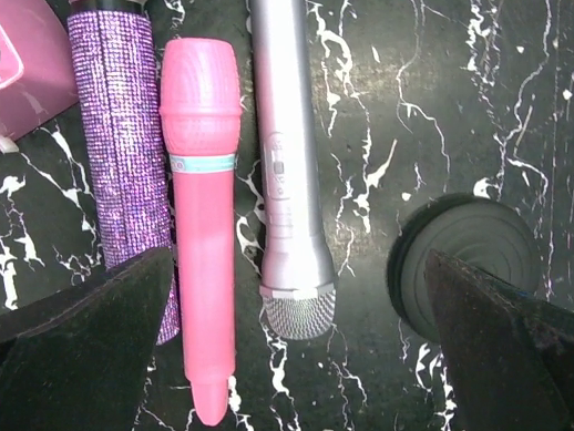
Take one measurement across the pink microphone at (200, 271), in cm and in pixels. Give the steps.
True size ≈ 23.0 cm
Opposite edges: (200, 39), (200, 420)
Size in pixels = 420 - 39 = 381 px
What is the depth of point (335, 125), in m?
0.281
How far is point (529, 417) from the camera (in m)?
0.084
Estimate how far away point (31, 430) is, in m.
0.072
